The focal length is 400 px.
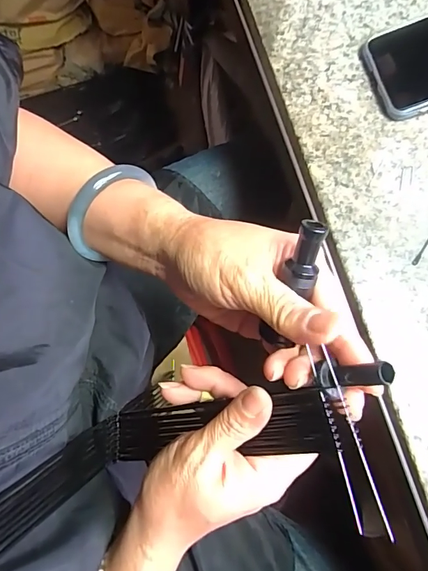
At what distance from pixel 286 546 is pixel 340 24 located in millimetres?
471

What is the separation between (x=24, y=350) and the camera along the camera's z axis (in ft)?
0.671

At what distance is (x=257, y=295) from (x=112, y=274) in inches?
6.56

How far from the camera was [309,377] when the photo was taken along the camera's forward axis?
194 millimetres

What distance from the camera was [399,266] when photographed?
289 millimetres

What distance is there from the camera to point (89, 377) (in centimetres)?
34.1

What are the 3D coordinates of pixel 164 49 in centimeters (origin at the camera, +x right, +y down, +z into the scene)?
(-13.4, -64.3, 108.8)

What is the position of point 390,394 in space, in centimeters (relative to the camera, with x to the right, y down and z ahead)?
(11.9, 7.3, 27.0)

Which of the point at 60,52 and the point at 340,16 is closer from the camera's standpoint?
the point at 340,16

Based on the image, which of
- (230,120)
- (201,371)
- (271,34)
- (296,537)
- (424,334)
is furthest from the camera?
(230,120)

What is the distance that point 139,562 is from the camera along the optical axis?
8.89 inches

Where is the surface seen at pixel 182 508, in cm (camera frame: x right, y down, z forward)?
(-1.6, 11.8, 21.4)

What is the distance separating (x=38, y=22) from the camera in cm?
107.3

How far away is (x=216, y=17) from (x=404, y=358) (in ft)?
2.107

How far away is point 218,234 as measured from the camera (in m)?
0.208

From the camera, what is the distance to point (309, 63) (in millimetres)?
329

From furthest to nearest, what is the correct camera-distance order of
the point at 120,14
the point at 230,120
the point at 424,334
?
the point at 120,14, the point at 230,120, the point at 424,334

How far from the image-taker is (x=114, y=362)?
0.333 m

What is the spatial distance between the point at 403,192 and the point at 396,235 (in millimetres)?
35

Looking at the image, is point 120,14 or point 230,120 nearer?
point 230,120

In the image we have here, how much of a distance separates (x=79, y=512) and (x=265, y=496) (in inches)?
4.80

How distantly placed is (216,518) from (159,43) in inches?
46.52

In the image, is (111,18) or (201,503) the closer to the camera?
(201,503)
